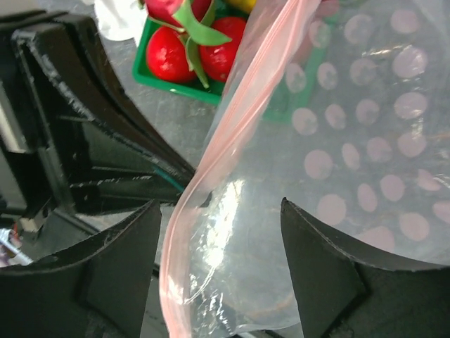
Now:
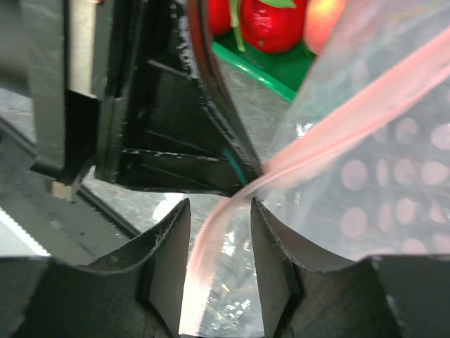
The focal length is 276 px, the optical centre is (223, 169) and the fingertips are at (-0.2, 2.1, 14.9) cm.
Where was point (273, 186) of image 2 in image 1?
[208, 188]
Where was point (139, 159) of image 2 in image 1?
[97, 191]
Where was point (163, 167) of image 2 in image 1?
[116, 193]
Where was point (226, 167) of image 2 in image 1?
[164, 181]
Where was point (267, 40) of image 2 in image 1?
[226, 72]
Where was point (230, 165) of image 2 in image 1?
[163, 178]
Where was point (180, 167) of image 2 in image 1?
[128, 190]
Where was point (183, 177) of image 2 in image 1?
[135, 198]
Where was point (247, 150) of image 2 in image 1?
[170, 162]
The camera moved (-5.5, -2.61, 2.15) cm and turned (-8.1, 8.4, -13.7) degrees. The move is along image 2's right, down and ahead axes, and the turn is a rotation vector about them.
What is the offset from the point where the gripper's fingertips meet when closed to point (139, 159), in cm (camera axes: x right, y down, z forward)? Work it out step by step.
Same point in image 1: (97, 191)
Lens distortion: small
Corrected for the turn = (97, 191) rotated by (8.1, -8.4, 13.7) degrees = (46, 114)
Disparity in x = 46 - 139 = -93 px
Pixels from centre = 46 - 223 = -177 px
Depth = (focal length * move right - pixels from centre * move ahead) / disparity = (276 * (-5.5) - (-177) * 2.15) / (-93) = (-1518 - (-380.55)) / (-93) = -1137.45 / (-93) = 12.2 cm
Right of the camera = (x - centre x) * depth / focal length = (139 - 223) * 12.2 / 276 = -3.7 cm
Down from the camera = (y - centre y) * depth / focal length = (159 - 169) * 12.2 / 276 = -0.4 cm
From the fingertips = (right, down, depth) - fingertips = (-3.7, -0.4, 12.2) - (-0.2, 2.1, 14.9) = (-3.5, -2.5, -2.7) cm
Is that point where the fingertips would close? no
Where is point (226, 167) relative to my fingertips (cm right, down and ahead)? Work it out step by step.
Same point in image 1: (164, 181)
Lens distortion: small
Corrected for the turn = (164, 181) rotated by (8.1, -8.4, 13.7) degrees = (123, 122)
Disparity in x = 123 - 226 = -103 px
Pixels from centre = 123 - 223 = -100 px
Depth = (focal length * move right - pixels from centre * move ahead) / disparity = (276 * (-5.5) - (-100) * 2.15) / (-103) = (-1518 - (-215)) / (-103) = -1303 / (-103) = 12.7 cm
Right of the camera = (x - centre x) * depth / focal length = (226 - 223) * 12.7 / 276 = 0.1 cm
Down from the camera = (y - centre y) * depth / focal length = (167 - 169) * 12.7 / 276 = -0.1 cm
From the fingertips = (right, down, depth) - fingertips = (0.1, -0.1, 12.7) - (-0.2, 2.1, 14.9) = (0.3, -2.2, -2.2) cm
Is that point where the fingertips would close? no
